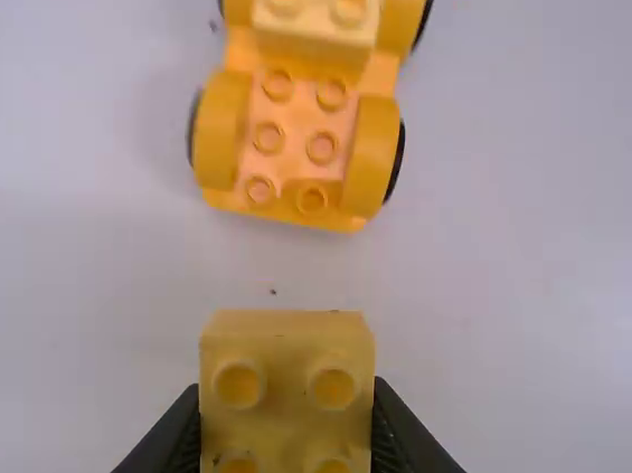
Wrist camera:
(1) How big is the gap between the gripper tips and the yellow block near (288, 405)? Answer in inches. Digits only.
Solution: 0.7
